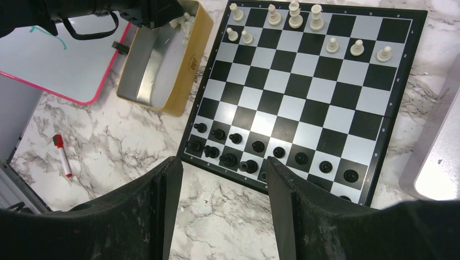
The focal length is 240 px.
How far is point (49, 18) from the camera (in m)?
0.251
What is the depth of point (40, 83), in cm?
43.1
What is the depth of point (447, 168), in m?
0.233
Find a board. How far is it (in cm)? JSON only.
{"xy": [307, 99], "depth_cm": 32.4}
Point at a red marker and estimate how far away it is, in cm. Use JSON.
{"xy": [58, 141], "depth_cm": 51.5}
